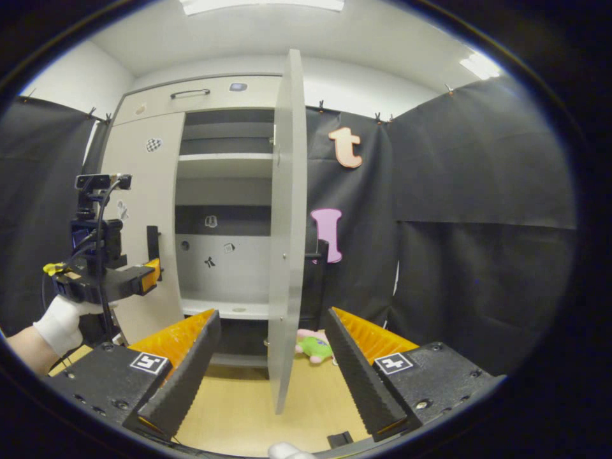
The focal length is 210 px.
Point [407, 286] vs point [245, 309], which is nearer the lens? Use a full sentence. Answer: In the depth comparison of point [407, 286] and point [245, 309], the closer one is point [245, 309].
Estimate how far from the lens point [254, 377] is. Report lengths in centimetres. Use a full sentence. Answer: The camera sees point [254, 377] at a depth of 56.4 cm.
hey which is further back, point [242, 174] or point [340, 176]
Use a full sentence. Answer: As for point [242, 174] and point [340, 176], the farther away is point [340, 176].
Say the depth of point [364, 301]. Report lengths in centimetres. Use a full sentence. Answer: The depth of point [364, 301] is 117.8 cm.
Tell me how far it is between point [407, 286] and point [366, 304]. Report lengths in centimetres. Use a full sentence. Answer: A string stretched from point [407, 286] to point [366, 304] would measure 28.8 cm.
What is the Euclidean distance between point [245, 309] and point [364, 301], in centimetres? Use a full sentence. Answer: The actual distance between point [245, 309] and point [364, 301] is close to 87.0 cm.
